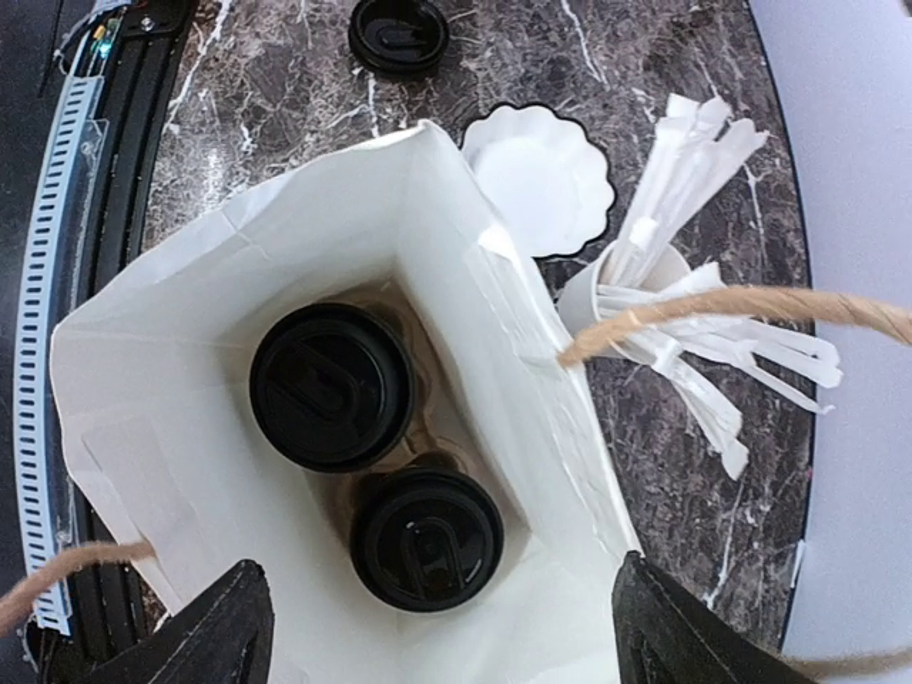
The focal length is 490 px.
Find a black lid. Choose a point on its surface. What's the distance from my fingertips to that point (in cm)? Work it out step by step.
Where the fingertips would meet: at (444, 590), depth ≈ 9.4 cm
Black lid: at (331, 374), depth ≈ 23.5 cm
Forward = object depth - fingertip depth = 23.5 - 9.4 = 14.1 cm
Right of the fingertips ≈ -5.5 cm
Down from the fingertips ≈ -3.7 cm
Total distance = √(forward² + right² + down²) = √(14.1² + (-5.5)² + (-3.7)²) = 15.6 cm
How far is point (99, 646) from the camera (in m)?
0.31
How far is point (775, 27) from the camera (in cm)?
48.8
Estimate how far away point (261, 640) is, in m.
0.09
